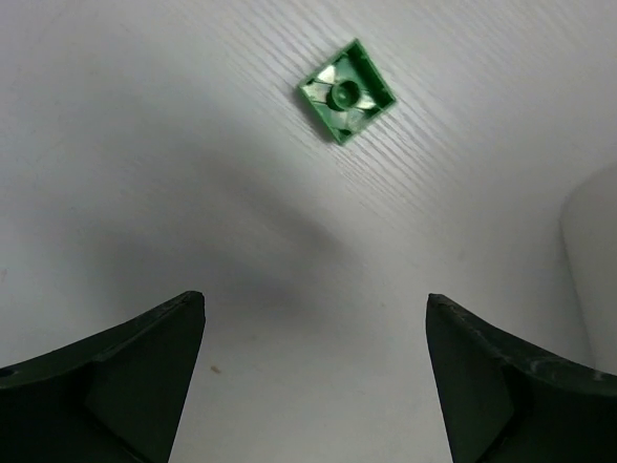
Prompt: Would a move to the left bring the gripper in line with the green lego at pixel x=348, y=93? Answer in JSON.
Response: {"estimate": false}

